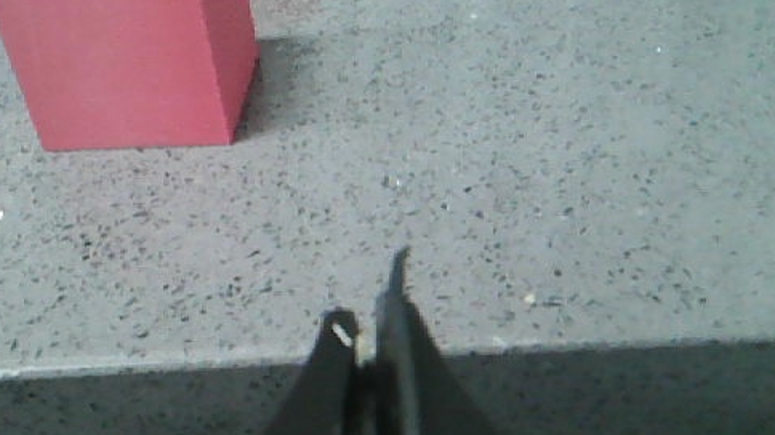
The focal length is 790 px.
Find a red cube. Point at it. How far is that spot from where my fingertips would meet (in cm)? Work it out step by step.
Where the fingertips would meet: at (378, 368), depth ~ 11.7 cm
Red cube: at (125, 23), depth ~ 22.7 cm
Ahead = object depth - fingertip depth = 22.7 - 11.7 = 11.0 cm
Right of the fingertips ~ -7.0 cm
Down from the fingertips ~ -6.9 cm
Distance = sqrt(ahead**2 + right**2 + down**2) = sqrt(11.0**2 + (-7.0)**2 + (-6.9)**2) = 14.8 cm
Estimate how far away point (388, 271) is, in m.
0.199
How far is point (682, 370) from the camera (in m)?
0.178
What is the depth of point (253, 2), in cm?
33.8
